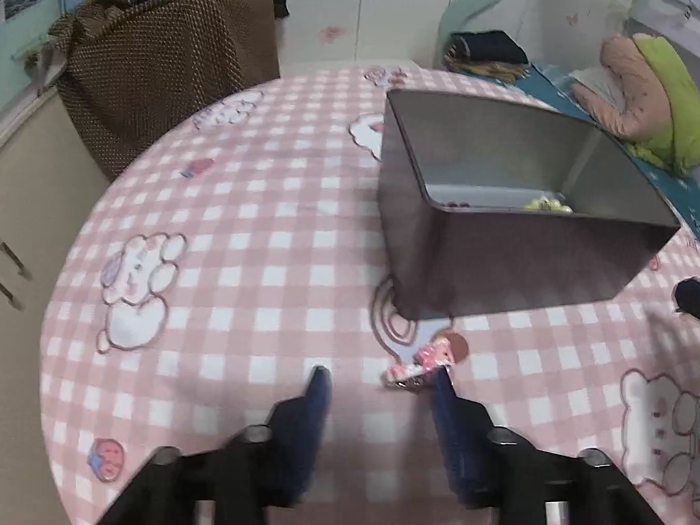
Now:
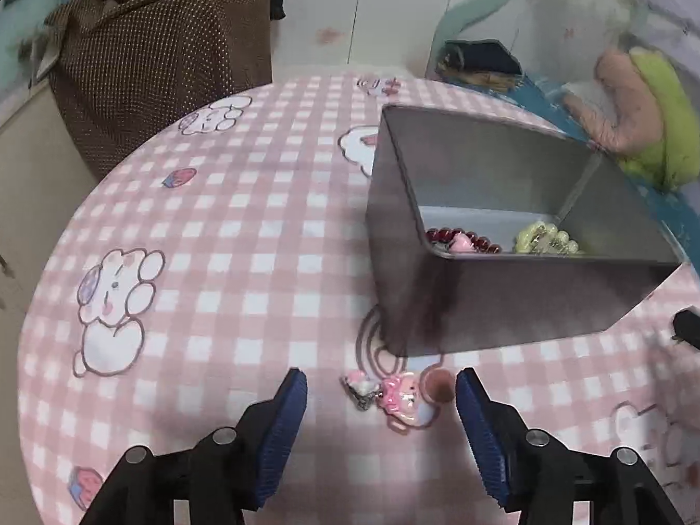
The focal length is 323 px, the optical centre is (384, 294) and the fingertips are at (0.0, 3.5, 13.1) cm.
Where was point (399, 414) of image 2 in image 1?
[411, 374]
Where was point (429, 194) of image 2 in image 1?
[437, 172]
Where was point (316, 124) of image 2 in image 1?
[326, 114]
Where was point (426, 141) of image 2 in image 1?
[431, 122]
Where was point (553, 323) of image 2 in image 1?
[559, 290]
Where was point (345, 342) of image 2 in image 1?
[359, 309]
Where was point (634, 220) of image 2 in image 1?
[633, 191]
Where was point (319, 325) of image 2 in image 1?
[335, 293]
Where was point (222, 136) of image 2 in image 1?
[236, 129]
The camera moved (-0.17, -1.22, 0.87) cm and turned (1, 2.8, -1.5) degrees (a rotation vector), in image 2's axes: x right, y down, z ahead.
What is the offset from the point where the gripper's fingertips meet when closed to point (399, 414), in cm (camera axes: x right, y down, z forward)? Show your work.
Match in image 1: (411, 374)
Lens distortion: too large to triangulate
Depth by eye ≈ 12.6 cm
Right of the camera ≈ 0.6 cm
Down from the camera ≈ 4.9 cm
Offset = (right, down, depth) - fingertips = (0.6, 4.9, 12.6) - (0.0, 3.5, 13.1) = (0.6, 1.4, -0.5) cm
Would the fingertips close on that exact spot? maybe
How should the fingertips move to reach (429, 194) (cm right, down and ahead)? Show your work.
Match in image 1: (437, 172)
Lens distortion: too large to triangulate
Depth by eye ≈ 18.3 cm
Right of the camera ≈ 2.7 cm
Down from the camera ≈ -5.9 cm
Offset = (right, down, depth) - fingertips = (2.7, -5.9, 18.3) - (0.0, 3.5, 13.1) = (2.7, -9.4, 5.2) cm
Would the fingertips close on that exact spot? no
